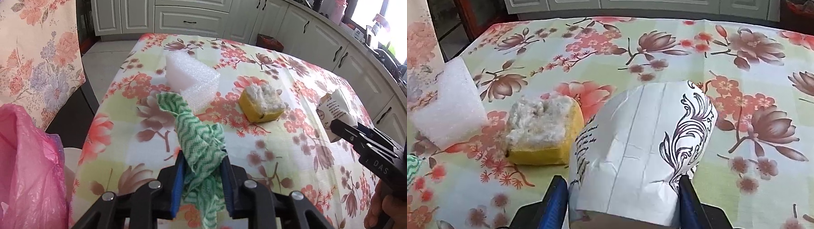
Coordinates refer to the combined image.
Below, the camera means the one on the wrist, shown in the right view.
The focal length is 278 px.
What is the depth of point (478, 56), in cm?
37.8
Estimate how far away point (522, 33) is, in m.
0.40
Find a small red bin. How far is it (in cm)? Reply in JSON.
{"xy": [805, 10], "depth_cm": 108.5}
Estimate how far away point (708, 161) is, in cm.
20.2
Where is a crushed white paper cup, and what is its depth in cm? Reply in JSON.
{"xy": [641, 151], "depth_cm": 10.9}
